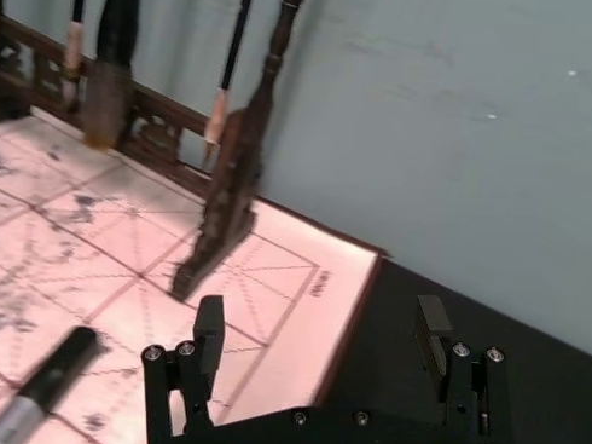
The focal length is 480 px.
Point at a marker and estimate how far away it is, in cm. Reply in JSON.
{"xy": [41, 391], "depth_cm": 22.9}
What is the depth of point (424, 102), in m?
0.385
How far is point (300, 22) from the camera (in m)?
0.394
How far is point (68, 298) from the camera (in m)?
0.285
